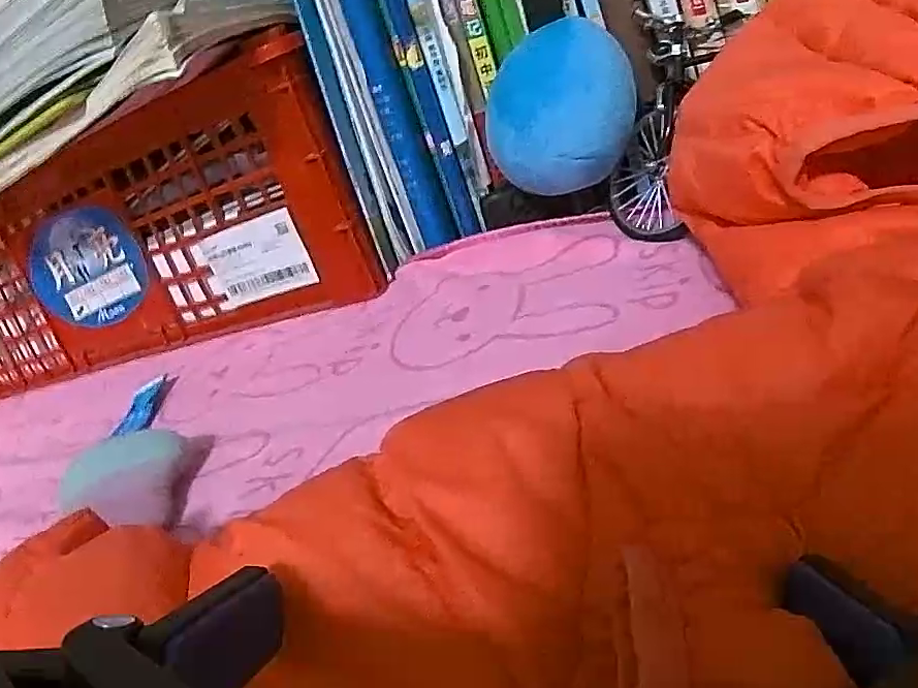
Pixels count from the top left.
Does the blue plush ball near (566,91) fit in 30 mm of space side to side? Answer yes or no. -> No.
how far the red crate near (232,148) from the blue plush ball near (566,91)
Answer in a sentence. -> Between the red crate near (232,148) and the blue plush ball near (566,91), the distance is 163 mm.
